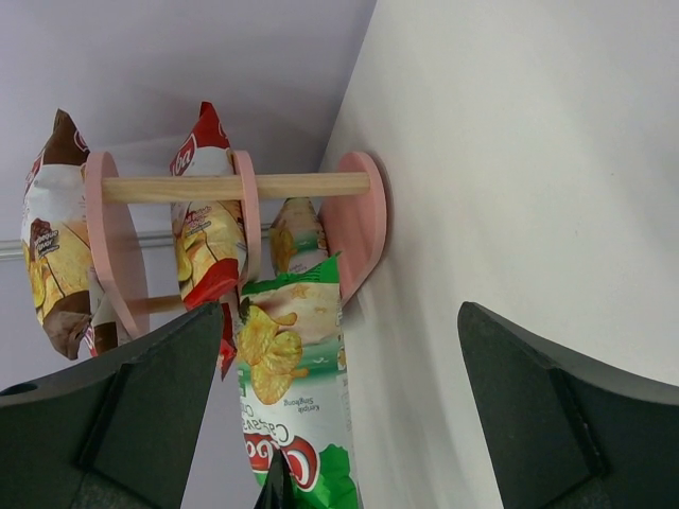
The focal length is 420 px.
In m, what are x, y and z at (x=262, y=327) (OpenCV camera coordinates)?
(-0.084, 0.071, 0.433)

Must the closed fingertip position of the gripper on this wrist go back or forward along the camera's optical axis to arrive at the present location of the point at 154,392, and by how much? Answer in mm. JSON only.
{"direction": "back", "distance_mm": 52}

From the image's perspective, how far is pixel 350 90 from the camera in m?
0.651

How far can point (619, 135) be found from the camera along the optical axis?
256 mm

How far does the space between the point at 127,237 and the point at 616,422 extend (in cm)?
63.5

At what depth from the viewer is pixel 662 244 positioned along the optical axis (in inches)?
9.35

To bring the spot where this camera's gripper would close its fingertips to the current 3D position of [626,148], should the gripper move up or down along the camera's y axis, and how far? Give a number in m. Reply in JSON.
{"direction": "up", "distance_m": 0.087}

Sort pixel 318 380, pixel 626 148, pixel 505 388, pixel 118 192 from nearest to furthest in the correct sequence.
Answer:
pixel 505 388 → pixel 626 148 → pixel 318 380 → pixel 118 192

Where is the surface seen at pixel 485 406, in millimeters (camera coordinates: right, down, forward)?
(42, 44, 124)

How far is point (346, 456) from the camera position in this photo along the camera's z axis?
0.407 m

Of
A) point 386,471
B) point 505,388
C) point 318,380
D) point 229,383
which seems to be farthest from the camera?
point 229,383

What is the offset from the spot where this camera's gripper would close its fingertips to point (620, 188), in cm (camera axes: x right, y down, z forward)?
(17.5, -6.4, 10.9)

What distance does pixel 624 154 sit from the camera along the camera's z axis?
0.833 feet

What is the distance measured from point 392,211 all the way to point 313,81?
0.262m

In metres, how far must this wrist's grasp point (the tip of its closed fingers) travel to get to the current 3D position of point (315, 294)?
0.280

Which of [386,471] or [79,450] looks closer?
[79,450]

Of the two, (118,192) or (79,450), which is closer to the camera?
(79,450)

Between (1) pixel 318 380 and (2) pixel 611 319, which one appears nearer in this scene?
(2) pixel 611 319

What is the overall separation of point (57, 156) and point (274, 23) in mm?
323

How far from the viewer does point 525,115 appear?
32.5 cm

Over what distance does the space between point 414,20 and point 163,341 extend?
475mm

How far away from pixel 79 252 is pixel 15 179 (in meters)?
0.357

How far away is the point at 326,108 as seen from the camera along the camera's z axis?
0.714m

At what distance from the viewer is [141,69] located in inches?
22.17

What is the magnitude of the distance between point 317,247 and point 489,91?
0.416 metres

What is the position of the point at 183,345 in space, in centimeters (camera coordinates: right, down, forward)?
(-4.4, 2.4, 11.4)

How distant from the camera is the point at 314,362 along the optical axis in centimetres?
41.2
